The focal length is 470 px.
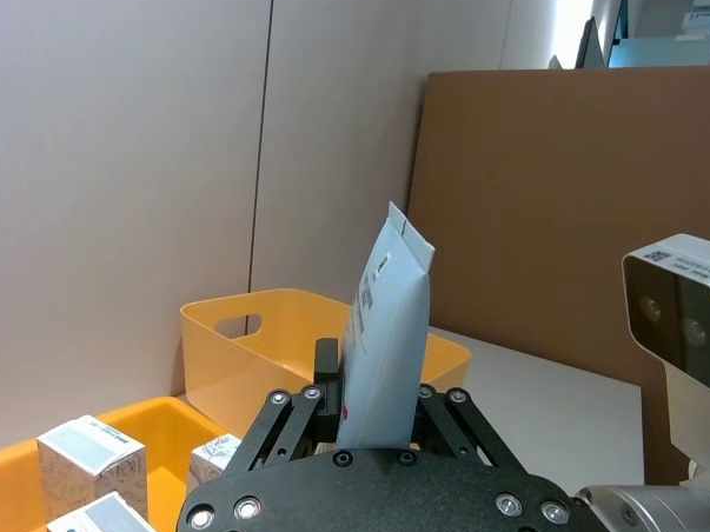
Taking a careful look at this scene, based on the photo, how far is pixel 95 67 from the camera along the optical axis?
403 millimetres

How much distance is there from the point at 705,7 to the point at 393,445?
3.400 m

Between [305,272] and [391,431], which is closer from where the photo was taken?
[391,431]

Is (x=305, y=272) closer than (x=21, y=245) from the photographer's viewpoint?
No

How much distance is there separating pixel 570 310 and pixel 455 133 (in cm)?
39.4

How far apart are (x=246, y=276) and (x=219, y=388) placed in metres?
0.184

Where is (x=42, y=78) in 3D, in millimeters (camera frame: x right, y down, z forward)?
(-254, -153, 369)

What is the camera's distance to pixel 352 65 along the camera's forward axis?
729 millimetres

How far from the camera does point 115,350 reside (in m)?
0.483

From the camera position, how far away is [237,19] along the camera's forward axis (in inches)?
20.67

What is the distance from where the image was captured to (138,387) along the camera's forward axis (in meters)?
0.518

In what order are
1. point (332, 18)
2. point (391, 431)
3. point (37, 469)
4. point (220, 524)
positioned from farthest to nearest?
point (332, 18) > point (37, 469) > point (391, 431) > point (220, 524)

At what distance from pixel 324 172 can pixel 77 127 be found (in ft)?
1.263

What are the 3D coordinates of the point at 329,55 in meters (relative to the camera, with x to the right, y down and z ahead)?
(-0.038, -0.307, 0.674)

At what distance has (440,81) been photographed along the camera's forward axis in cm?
90.8

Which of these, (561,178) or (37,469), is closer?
(37,469)

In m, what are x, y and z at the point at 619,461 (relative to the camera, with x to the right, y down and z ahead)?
(0.320, 0.237, 0.558)

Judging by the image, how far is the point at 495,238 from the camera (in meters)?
0.887

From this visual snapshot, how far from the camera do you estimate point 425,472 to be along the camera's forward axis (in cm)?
12.5

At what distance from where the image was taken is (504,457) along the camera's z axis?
141 millimetres

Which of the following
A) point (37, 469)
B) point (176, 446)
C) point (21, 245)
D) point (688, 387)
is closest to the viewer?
point (688, 387)

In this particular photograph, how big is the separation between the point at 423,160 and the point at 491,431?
85.1 cm

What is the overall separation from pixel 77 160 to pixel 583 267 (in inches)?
30.11
